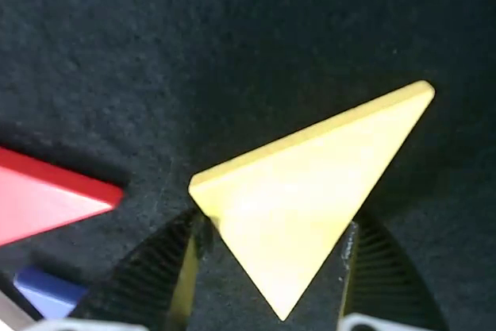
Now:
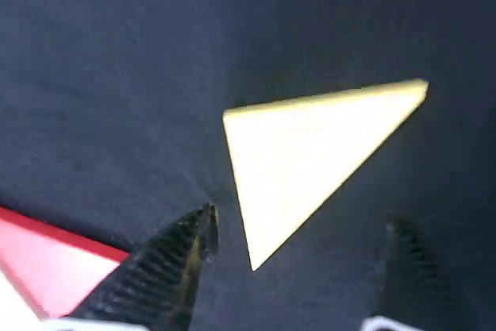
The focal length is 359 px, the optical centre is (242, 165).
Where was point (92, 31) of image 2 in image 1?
out of view
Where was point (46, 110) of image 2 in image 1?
out of view
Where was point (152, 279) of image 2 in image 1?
on the gripper
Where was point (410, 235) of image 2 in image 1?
on the gripper
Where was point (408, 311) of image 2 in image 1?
on the gripper
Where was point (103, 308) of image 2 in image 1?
on the gripper
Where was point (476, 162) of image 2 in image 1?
out of view
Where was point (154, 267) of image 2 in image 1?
on the gripper
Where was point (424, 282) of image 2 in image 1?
on the gripper
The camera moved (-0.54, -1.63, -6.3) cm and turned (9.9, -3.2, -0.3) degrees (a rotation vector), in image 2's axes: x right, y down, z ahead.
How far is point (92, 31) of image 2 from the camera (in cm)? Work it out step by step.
In image 1: out of view, so can't triangulate
Depth by eye ≈ 12.6 cm
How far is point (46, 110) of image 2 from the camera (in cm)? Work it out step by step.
In image 1: out of view, so can't triangulate
Depth by eye ≈ 14.1 cm
